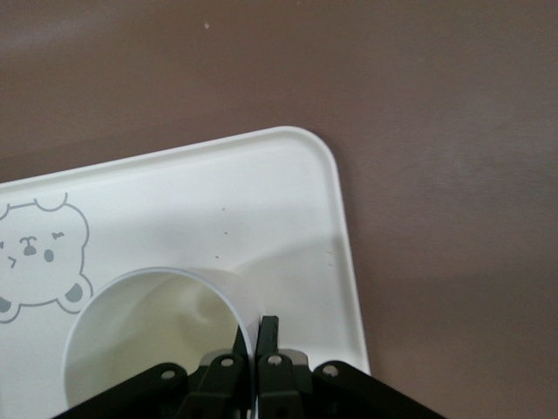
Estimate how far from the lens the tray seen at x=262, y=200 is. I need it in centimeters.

~22.8 cm.

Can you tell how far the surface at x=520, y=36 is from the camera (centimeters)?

~20.5 cm.

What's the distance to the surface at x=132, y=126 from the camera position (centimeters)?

~24.3 cm.

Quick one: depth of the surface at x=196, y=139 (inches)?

~9.3 in.

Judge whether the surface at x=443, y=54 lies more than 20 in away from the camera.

No.

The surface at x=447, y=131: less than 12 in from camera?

Yes.

